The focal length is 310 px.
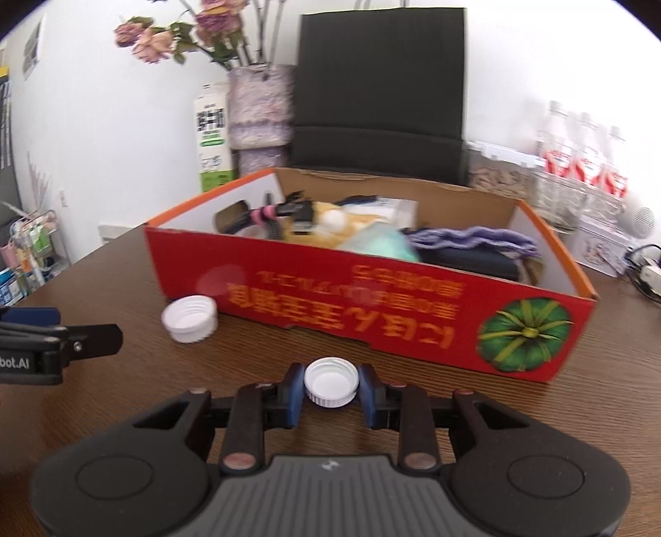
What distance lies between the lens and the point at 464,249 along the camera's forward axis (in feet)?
0.598

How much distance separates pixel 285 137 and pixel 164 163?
1.479 feet

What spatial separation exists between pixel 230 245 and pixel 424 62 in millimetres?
350

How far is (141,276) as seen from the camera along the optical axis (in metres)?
0.287

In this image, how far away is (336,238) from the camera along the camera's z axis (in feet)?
0.739

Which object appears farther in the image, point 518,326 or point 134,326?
point 134,326

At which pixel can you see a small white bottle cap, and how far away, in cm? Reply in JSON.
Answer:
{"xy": [331, 387], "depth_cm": 12.9}

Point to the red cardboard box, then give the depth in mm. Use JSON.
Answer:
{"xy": [372, 310], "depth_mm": 179}

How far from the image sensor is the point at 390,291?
0.550ft

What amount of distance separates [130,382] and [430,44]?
1.573 feet

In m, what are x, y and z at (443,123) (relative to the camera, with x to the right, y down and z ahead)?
(0.145, -0.227, 0.334)

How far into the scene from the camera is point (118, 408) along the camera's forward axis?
5.89 inches

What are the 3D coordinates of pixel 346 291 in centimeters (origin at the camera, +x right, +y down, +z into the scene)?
(0.8, -0.4, 17.7)

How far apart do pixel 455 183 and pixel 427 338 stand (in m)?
0.284

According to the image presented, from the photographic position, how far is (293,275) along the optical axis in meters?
0.183

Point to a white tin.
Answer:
[603,248]

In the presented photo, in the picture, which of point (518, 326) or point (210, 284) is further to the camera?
point (210, 284)

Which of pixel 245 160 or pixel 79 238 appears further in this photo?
pixel 79 238

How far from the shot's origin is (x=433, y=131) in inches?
13.72

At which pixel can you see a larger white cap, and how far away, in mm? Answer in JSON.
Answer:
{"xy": [190, 319], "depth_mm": 202}

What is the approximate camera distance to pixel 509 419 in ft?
0.228
